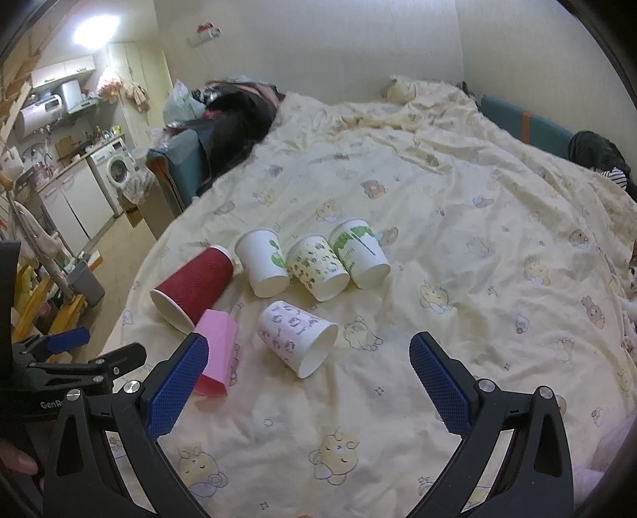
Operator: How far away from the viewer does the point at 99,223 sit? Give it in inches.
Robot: Around 71.8 in.
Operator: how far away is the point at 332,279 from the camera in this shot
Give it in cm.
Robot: Around 30.1 cm.
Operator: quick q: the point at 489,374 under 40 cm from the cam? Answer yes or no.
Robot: Yes.
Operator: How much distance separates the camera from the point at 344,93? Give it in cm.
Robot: Around 130.0 cm.
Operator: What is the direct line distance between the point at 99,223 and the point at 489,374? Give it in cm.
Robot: Around 293.1 cm.
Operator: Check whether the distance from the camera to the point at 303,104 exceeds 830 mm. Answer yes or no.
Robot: Yes.
